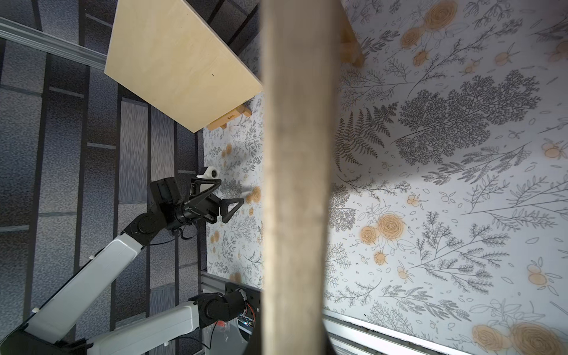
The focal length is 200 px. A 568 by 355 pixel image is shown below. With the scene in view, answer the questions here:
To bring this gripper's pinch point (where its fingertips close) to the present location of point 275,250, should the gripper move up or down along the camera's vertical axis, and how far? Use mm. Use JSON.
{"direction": "up", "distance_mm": 32}

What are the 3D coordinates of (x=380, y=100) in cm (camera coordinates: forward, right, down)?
(34.6, 16.4, -12.8)

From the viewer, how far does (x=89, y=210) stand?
0.613 m

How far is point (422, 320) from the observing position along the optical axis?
0.290 metres

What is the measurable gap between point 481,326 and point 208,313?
51.6 centimetres

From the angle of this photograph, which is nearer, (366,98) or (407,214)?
(407,214)

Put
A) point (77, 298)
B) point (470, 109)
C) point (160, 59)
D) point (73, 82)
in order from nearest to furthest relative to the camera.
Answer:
point (470, 109) → point (77, 298) → point (160, 59) → point (73, 82)

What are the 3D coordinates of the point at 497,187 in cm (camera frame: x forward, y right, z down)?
(24.4, 25.9, 1.0)

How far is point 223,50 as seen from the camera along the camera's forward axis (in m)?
0.442

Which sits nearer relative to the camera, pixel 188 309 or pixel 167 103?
pixel 188 309

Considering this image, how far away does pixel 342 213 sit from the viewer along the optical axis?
15.18 inches

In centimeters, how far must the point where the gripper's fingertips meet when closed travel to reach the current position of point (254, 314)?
53.8

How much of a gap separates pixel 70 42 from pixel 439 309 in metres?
1.120

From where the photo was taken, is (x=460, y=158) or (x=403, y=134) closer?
(x=460, y=158)

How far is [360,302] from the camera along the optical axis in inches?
13.89

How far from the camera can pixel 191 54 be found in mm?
473

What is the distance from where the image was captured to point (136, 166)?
719mm

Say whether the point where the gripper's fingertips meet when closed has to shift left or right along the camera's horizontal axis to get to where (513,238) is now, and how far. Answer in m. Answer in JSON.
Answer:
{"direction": "right", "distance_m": 0.265}

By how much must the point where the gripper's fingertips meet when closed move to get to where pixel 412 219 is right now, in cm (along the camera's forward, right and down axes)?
(20.9, 19.2, 0.8)

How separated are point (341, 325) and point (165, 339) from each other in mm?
373

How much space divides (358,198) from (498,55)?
0.822ft

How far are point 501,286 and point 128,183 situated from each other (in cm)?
93.8

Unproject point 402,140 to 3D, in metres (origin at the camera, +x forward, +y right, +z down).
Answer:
(0.319, 0.186, -0.057)

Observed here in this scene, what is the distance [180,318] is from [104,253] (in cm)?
20.8

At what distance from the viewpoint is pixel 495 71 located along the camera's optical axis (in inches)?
9.83

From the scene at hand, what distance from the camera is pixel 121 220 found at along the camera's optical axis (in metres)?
0.664

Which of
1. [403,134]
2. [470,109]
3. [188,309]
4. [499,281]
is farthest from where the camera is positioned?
[188,309]
